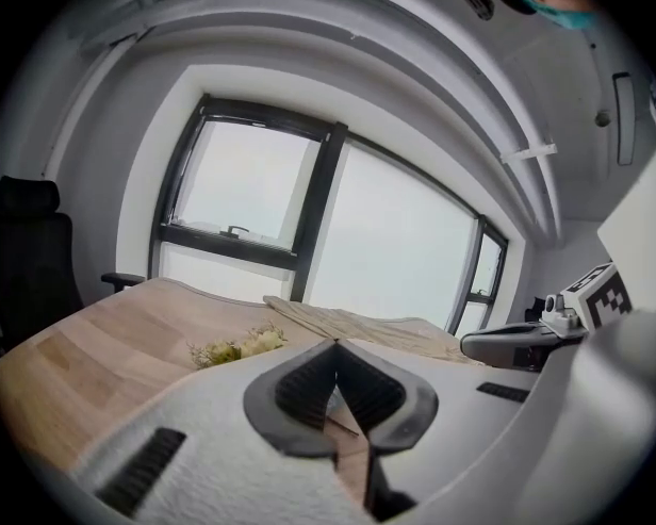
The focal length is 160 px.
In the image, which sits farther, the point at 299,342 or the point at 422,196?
the point at 422,196

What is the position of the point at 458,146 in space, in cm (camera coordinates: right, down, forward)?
(88.6, -79.6, 76.0)

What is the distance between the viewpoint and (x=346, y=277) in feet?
3.568

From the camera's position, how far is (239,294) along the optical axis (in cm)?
92.0

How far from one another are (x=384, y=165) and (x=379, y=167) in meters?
0.053

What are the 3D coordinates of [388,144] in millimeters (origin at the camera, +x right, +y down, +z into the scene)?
(402, -802, 899)

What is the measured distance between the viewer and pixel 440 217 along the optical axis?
1233mm

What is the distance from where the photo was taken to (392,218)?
1109mm

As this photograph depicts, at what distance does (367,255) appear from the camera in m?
1.103

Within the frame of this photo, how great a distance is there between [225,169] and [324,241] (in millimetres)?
763

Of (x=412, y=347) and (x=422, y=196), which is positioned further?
(x=422, y=196)

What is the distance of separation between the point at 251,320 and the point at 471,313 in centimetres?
236.4

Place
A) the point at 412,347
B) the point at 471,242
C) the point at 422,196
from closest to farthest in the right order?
1. the point at 412,347
2. the point at 422,196
3. the point at 471,242

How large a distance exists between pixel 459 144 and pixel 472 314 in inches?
76.97

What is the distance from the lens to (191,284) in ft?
2.730

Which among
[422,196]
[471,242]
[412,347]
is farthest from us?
[471,242]

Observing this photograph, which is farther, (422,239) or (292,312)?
(422,239)

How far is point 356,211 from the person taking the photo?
1035 mm

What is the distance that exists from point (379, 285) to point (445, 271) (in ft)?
2.543

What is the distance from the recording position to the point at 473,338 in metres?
0.132

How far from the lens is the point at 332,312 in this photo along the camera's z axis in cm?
69.5

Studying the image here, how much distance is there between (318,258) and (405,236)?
0.693 meters

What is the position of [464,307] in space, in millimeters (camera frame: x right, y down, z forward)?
(1480, 494, 1392)
